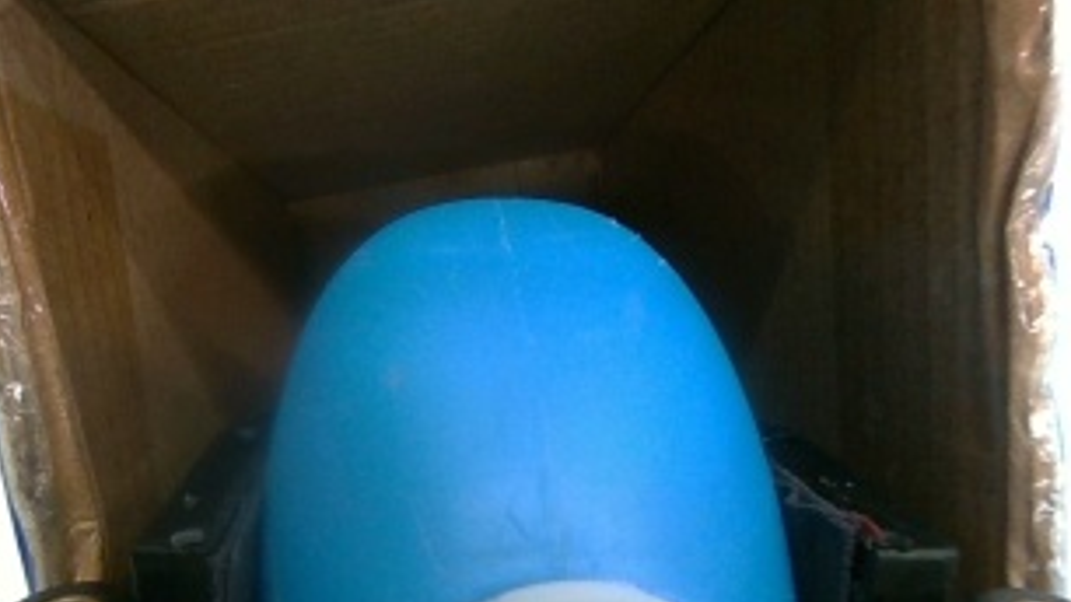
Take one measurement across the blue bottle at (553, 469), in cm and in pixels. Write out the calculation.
True size ≈ 5.3 cm
Edge pixels: (265, 557), (748, 410)
Apparent size = √((748 - 265)² + (557 - 410)²) = 505 px
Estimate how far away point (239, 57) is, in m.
0.106
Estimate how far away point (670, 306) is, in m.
0.082
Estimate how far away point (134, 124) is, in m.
0.105
